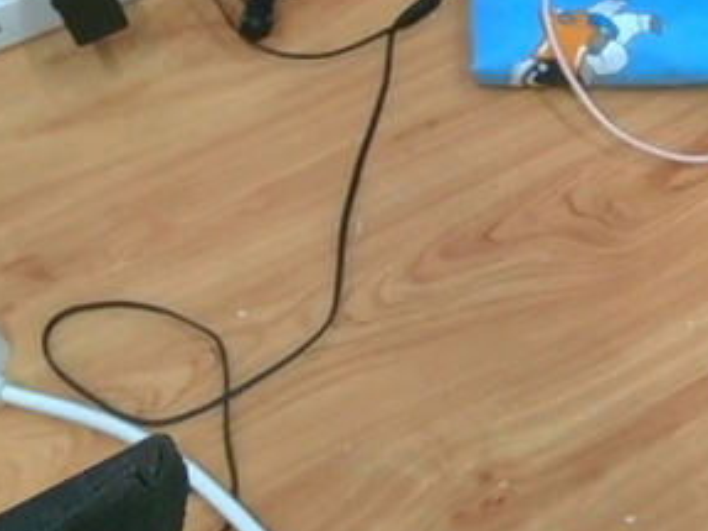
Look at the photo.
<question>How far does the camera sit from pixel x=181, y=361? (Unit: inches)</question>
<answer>Approximately 18.0 inches.</answer>
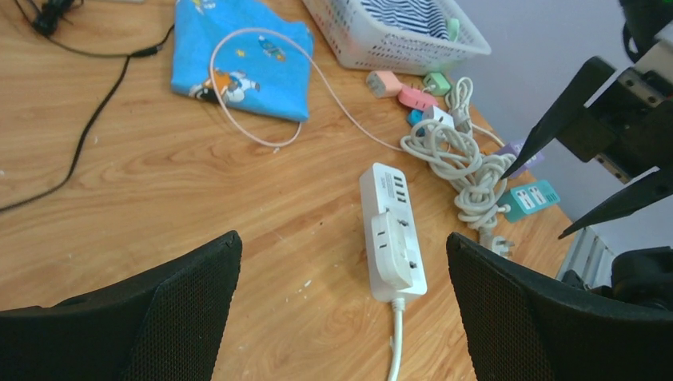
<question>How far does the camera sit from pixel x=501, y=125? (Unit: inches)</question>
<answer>Approximately 30.1 inches.</answer>
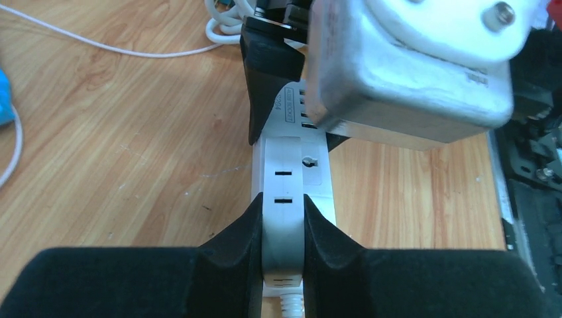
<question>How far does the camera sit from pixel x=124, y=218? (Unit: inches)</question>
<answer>Approximately 6.9 inches.</answer>
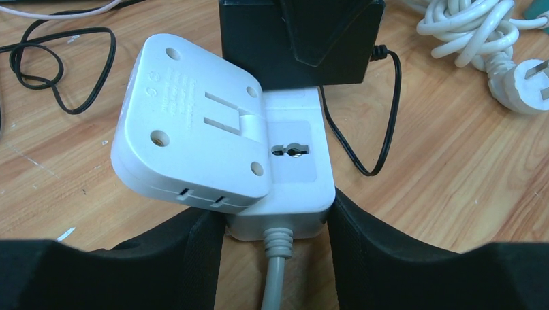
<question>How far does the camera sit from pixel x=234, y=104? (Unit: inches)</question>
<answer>Approximately 4.7 inches.</answer>
